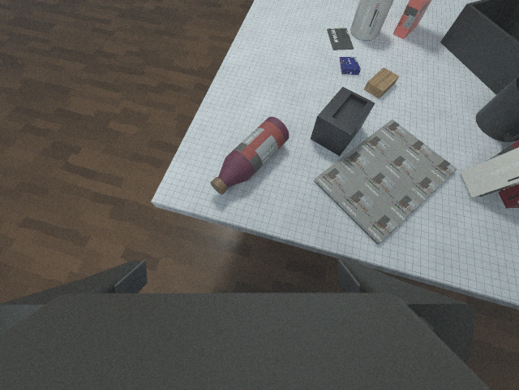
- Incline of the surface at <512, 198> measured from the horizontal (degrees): 90
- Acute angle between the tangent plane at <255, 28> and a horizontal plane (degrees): 0
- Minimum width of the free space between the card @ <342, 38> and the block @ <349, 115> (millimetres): 203
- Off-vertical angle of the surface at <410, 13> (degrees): 1
